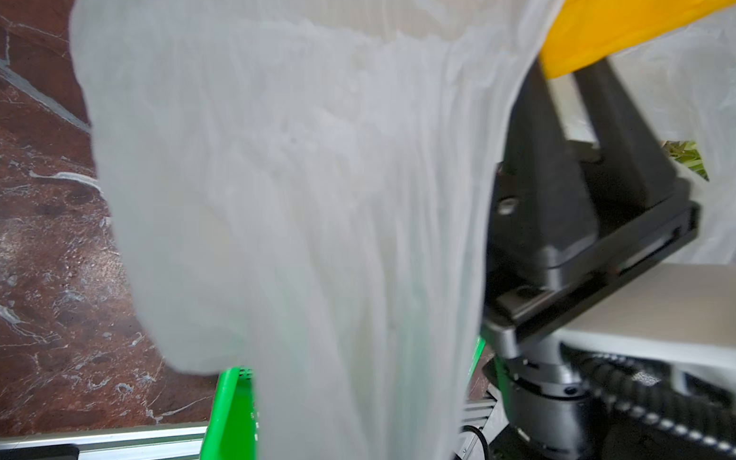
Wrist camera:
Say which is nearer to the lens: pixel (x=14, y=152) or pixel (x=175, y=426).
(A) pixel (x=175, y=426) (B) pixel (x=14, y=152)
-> B
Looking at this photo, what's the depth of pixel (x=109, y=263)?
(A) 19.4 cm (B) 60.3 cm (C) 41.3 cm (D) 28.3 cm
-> D
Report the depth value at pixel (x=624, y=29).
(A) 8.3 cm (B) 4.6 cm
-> A
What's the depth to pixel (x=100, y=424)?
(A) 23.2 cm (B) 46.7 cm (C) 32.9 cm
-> C
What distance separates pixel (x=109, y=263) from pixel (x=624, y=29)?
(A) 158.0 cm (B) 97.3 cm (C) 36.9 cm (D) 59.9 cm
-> C
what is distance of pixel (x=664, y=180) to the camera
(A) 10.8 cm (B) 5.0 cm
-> A
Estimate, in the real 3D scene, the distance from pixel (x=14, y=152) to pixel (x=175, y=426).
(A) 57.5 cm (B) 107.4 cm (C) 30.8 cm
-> C
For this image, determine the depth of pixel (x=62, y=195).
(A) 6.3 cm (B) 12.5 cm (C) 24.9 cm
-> C
